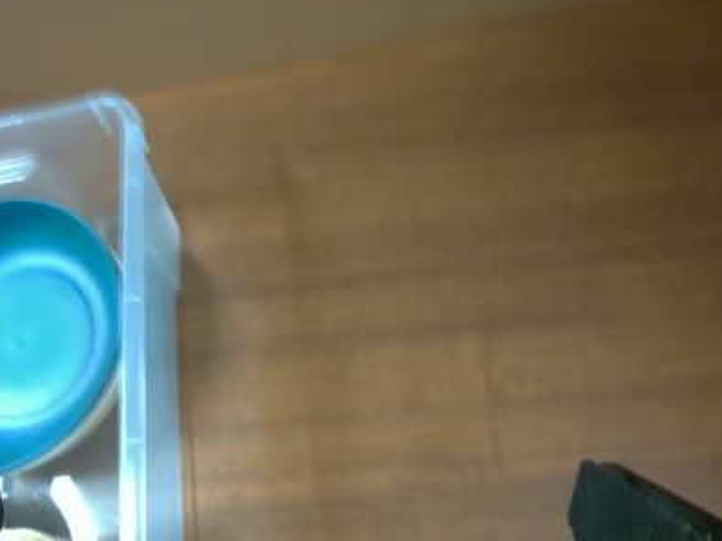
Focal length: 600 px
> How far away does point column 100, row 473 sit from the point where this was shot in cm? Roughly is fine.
42 cm
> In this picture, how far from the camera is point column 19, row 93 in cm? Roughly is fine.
53 cm
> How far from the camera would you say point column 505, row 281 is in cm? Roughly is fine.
46 cm
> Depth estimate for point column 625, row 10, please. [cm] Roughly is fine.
56 cm
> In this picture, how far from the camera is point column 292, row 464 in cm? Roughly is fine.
42 cm
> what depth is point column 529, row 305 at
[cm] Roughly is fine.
46 cm
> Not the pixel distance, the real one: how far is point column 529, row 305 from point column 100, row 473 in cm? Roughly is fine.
34 cm
